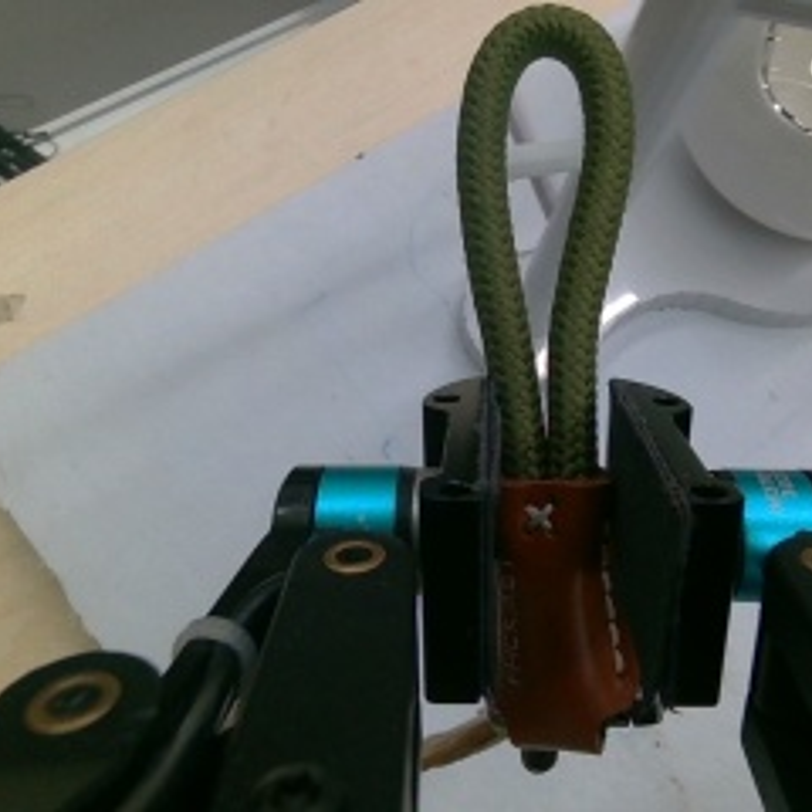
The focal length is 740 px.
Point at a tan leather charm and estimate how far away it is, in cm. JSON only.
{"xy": [566, 668], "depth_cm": 8.4}
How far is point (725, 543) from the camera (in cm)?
7.4
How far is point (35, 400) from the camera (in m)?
0.28
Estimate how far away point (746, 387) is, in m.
0.32
